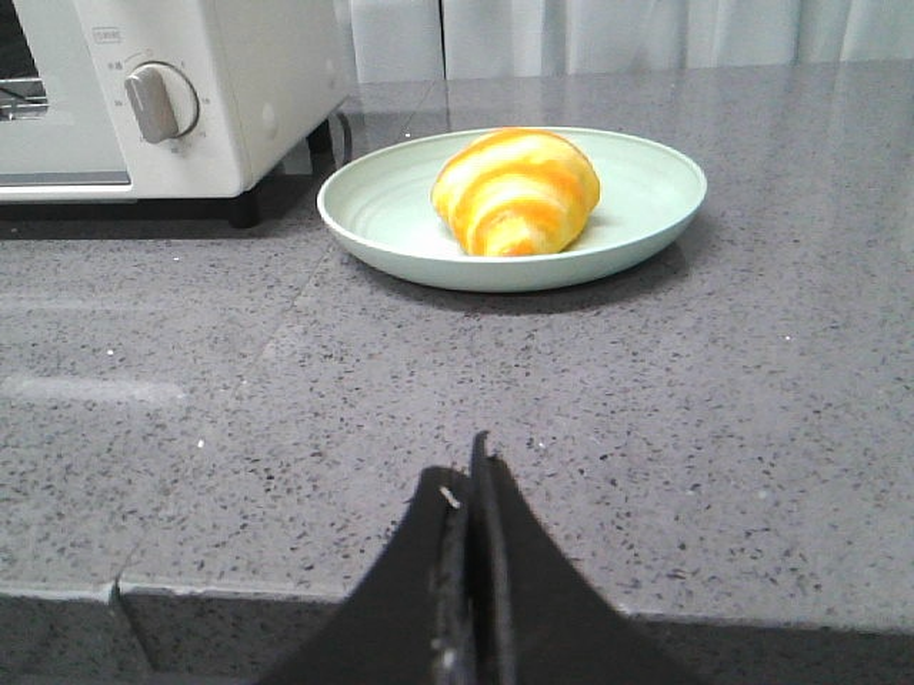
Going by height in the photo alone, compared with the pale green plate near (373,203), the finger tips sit lower.
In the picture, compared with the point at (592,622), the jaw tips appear higher.
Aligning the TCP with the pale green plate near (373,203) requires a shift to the left.
